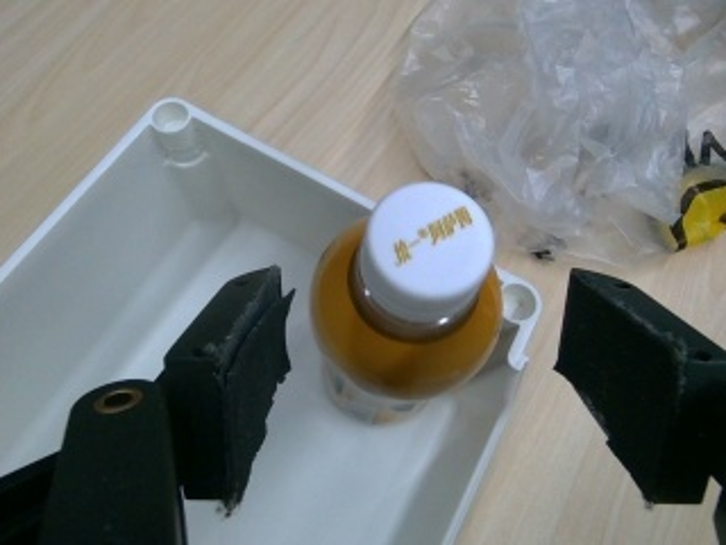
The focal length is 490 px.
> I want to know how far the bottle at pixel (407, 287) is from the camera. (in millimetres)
About 107 mm from the camera.
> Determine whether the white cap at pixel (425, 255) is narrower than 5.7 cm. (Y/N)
Y
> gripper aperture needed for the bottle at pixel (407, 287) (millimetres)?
56 mm or so.
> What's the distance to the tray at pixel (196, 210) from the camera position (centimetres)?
About 28 cm from the camera.
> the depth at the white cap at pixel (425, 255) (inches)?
That's 4 in.
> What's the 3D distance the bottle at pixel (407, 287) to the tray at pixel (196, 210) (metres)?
Roughly 0.21 m in a straight line.
